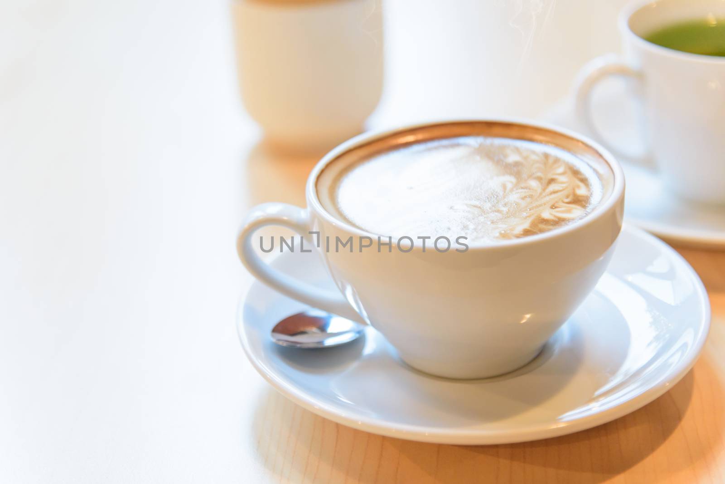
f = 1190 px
distance camera to the white coffee cup at (451,283): 35.6 cm
true length of the white saucer at (520,401): 14.3 cm
the white coffee cup at (451,283) maximum length: 11.1 cm
the metal spoon depth from viewpoint: 41.1 cm
